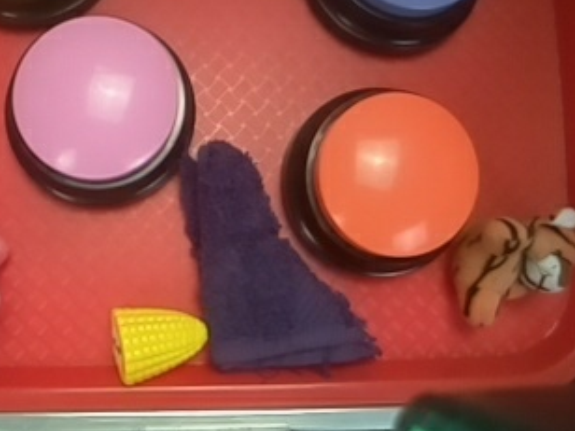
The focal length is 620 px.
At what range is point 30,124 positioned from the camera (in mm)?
255

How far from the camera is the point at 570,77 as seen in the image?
333 millimetres

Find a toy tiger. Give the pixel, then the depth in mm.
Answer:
(512,264), 298 mm

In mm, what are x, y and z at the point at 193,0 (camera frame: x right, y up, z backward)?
(-45, 105, -305)

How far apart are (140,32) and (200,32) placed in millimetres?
42

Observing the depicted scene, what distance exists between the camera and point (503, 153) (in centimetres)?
32.5

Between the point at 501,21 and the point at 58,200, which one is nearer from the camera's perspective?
the point at 58,200

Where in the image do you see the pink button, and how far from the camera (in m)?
[98, 101], 0.260 m

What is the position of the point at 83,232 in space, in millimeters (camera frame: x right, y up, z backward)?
(-94, -7, -279)

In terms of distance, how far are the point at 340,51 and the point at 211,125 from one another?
7.4 cm

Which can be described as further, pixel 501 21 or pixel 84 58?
pixel 501 21

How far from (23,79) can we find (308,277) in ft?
0.512

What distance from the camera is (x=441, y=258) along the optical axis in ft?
1.026

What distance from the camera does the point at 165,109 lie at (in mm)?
267

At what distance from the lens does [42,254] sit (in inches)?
10.77

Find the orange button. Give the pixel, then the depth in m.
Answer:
(391, 176), 0.275 m

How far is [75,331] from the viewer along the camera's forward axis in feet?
0.894

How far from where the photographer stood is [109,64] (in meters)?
0.263

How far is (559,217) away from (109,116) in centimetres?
21.7

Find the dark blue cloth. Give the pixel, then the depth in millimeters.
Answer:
(256, 275), 285 millimeters
